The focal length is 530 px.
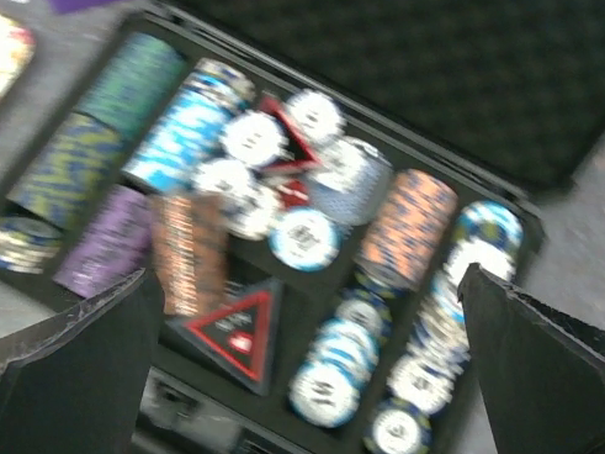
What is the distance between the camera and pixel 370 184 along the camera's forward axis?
1.146 feet

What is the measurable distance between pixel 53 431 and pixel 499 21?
12.85 inches

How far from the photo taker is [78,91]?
0.35 metres

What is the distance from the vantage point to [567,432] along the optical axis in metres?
0.09

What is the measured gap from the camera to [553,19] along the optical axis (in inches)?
12.21

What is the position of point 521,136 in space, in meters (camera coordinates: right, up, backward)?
(0.150, 0.062, -0.359)

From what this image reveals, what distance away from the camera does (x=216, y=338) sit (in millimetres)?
325

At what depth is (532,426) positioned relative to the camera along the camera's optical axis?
0.10 m

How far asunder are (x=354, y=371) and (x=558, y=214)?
218 millimetres

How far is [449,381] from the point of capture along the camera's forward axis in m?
0.34

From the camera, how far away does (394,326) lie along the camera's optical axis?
336 mm

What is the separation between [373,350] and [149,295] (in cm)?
22.3

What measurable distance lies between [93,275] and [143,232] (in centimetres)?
3.8

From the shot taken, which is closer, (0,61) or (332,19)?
(332,19)

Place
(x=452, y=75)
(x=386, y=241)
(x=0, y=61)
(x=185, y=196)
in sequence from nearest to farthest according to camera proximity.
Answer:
1. (x=185, y=196)
2. (x=386, y=241)
3. (x=452, y=75)
4. (x=0, y=61)

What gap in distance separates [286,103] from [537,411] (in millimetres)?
294

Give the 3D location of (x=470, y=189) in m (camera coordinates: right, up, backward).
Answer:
(0.114, 0.026, -0.359)

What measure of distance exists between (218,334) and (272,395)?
4.8 centimetres

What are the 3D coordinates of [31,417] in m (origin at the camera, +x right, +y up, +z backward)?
(-0.041, -0.029, -0.082)

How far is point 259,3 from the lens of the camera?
1.212ft

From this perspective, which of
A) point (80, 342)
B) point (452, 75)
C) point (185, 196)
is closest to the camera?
point (80, 342)

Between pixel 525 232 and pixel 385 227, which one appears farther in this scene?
pixel 525 232

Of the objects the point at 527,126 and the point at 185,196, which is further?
the point at 527,126
